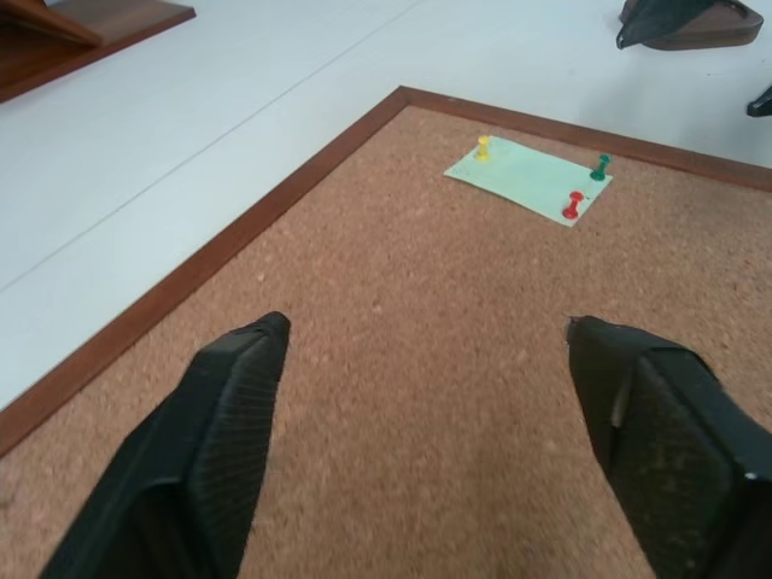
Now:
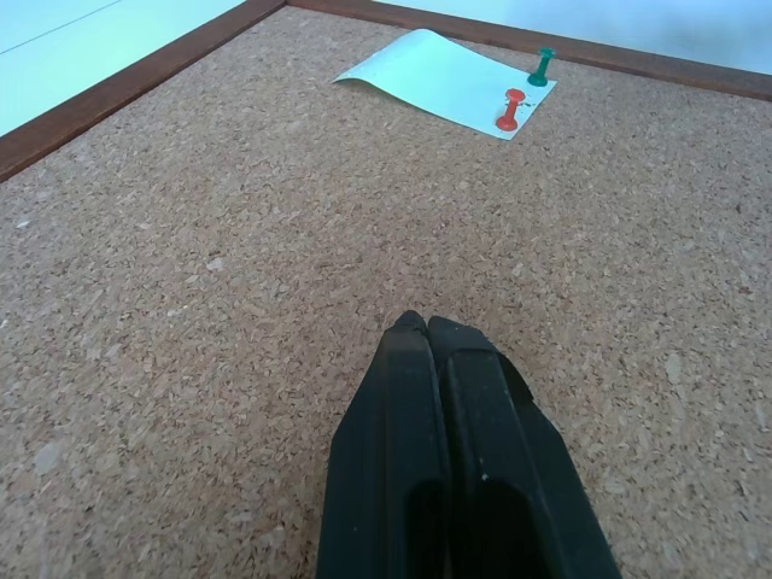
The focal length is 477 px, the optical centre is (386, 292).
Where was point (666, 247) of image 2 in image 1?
[674, 313]
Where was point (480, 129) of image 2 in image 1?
[550, 217]
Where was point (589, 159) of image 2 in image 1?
[628, 243]
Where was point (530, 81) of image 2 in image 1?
[591, 176]
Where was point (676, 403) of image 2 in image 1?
hidden
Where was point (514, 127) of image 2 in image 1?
[575, 216]
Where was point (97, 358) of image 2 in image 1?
[317, 362]
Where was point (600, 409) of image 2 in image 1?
hidden
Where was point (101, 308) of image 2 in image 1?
[315, 333]
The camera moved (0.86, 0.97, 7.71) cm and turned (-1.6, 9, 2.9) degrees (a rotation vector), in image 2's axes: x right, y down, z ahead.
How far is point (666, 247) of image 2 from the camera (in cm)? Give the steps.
In image 1: (674, 313)
Lens distortion: small
With the camera's turn undone = (674, 313) rotated by (1.6, -9, -2.9) degrees = (580, 287)
Disparity in x = 580 - 666 = -86 px
Pixels from centre = 580 - 386 = 194 px
Depth = (focal length * move right - pixels from centre * move ahead) / disparity = (477 * 0.86 - 194 * 7.71) / (-86) = (410.22 - 1495.74) / (-86) = -1085.52 / (-86) = 12.6 cm
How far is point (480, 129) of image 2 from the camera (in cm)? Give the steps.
In image 1: (550, 217)
Lens distortion: small
With the camera's turn undone = (550, 217) rotated by (1.6, -9, -2.9) degrees = (466, 200)
Disparity in y = 200 - 129 = 71 px
Pixels from centre = 200 - 292 = -92 px
Depth = (focal length * move down - pixels from centre * move ahead) / disparity = (477 * 0.97 - (-92) * 7.71) / 71 = (462.69 - (-709.32)) / 71 = 1172.01 / 71 = 16.5 cm
